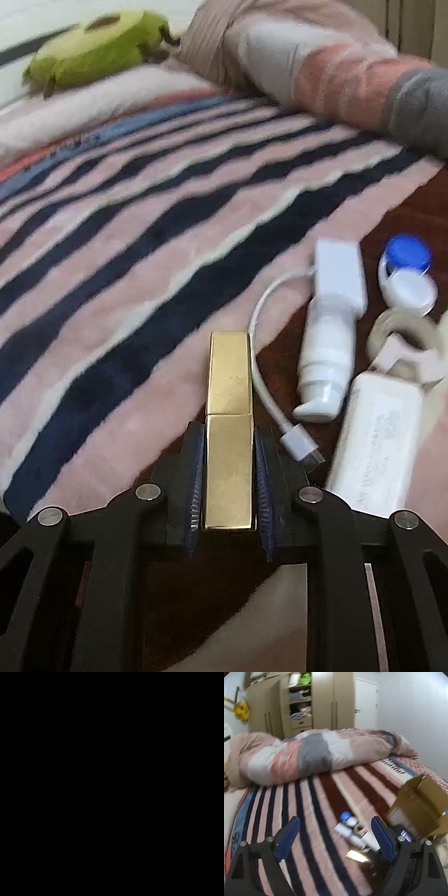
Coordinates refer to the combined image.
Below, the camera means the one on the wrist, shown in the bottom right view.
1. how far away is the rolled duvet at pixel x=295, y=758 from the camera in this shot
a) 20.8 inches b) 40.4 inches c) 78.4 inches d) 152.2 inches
a
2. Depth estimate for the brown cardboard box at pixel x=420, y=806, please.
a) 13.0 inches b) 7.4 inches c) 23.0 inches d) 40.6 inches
b
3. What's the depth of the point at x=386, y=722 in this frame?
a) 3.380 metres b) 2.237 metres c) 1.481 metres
b
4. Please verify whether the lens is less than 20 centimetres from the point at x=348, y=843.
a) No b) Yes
a
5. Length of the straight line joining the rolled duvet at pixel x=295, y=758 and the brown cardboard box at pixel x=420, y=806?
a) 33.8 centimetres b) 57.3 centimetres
b
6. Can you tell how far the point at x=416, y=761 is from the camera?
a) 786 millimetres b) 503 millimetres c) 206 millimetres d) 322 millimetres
a
